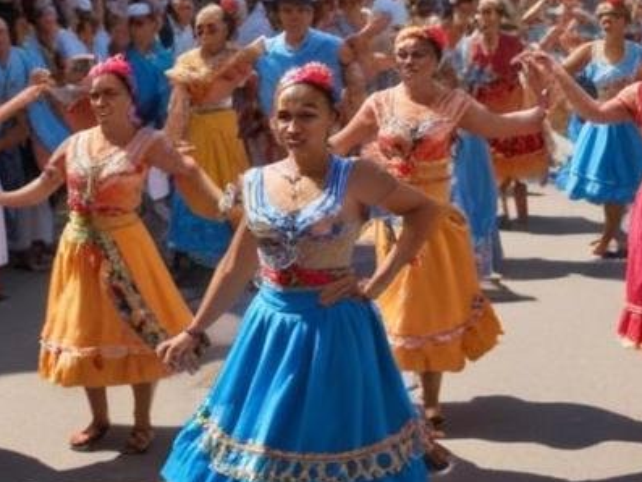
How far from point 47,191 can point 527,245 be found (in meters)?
5.15

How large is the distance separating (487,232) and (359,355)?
4215 millimetres

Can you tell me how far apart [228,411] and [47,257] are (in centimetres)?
573

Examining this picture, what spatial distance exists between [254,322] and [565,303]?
4590mm

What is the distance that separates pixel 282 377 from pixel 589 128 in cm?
613

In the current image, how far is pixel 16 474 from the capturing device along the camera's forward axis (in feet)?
21.5

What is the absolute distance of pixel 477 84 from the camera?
415 inches

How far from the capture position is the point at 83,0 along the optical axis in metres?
14.7

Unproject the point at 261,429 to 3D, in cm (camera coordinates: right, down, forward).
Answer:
(-19, 59, 492)

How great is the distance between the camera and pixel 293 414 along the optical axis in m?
4.93

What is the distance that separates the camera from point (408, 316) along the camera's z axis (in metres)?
6.74

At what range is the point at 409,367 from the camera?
674 cm

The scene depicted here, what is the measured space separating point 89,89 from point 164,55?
17.4 ft

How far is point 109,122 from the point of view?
21.5ft

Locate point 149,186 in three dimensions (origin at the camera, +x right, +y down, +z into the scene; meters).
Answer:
(-1.15, -0.37, 10.44)

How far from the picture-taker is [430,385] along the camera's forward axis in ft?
22.8

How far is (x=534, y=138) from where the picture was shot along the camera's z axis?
10.9 m

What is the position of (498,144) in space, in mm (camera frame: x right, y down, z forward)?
(1244, -674, 10797)
